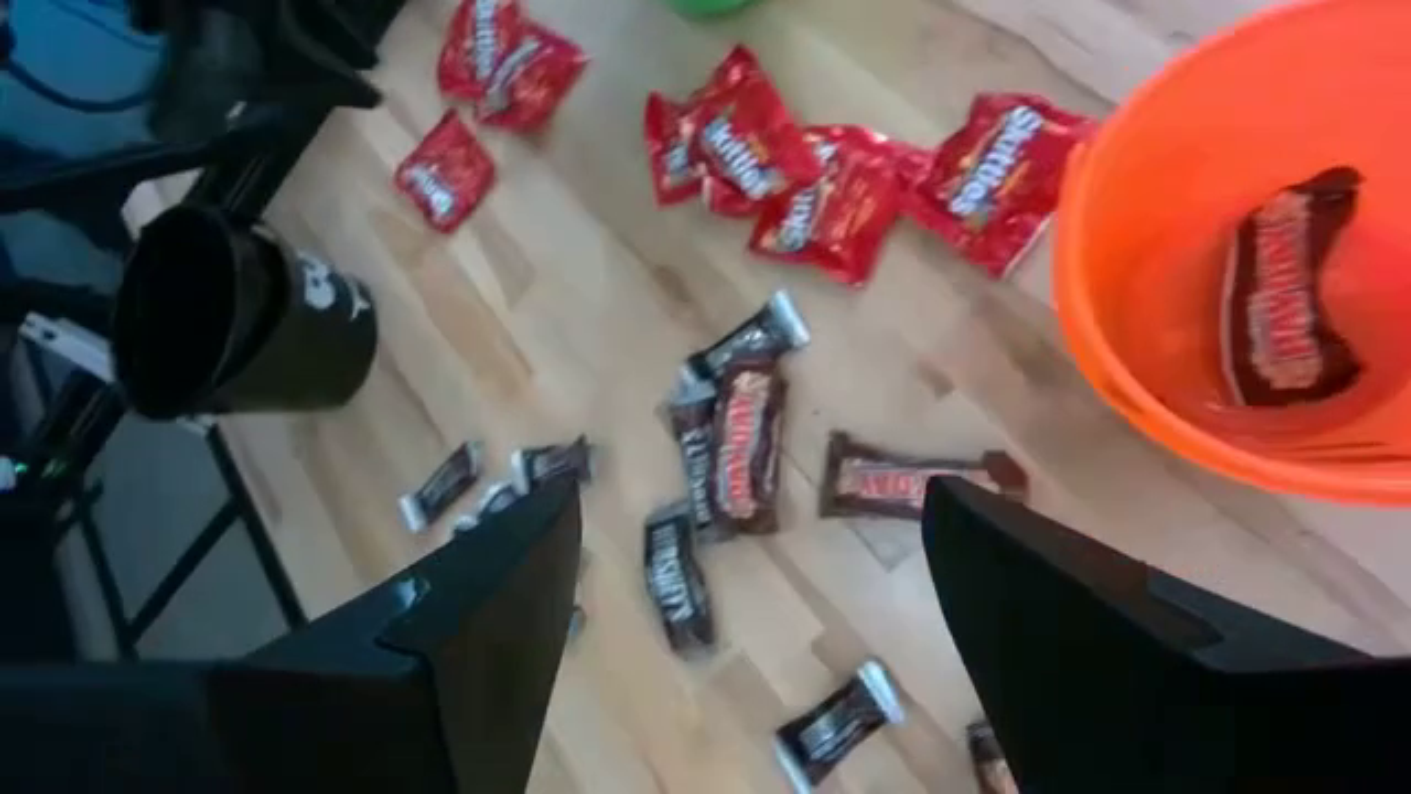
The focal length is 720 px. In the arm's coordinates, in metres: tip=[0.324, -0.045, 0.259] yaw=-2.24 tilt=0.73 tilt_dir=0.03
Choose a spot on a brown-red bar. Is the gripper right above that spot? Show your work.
Brown-red bar: pixel (1284, 274)
Going straight down, the gripper lands at: (1005, 517)
Offset right in the image ≈ 0.110 m
Offset up in the image ≈ 0.091 m
Image right, in the arm's axes = (cos(yaw), sin(yaw)) = (cos(-2.24), sin(-2.24)) = (-0.620, -0.784)
Image up, in the arm's axes = (-sin(yaw), cos(yaw)) = (0.784, -0.620)
Move = offset right × image right + offset up × image up = 0.110 × (-0.620, -0.784) + 0.091 × (0.784, -0.620) = (0.003, -0.143) m
Target = tip + move = (0.324, -0.045) + (0.003, -0.143) = (0.327, -0.188) m
Length of the move = √(0.003² + (-0.143)²) = 0.143 m
Lined up (within 0.02 m)? 0.143 ≥ 0.02, so no
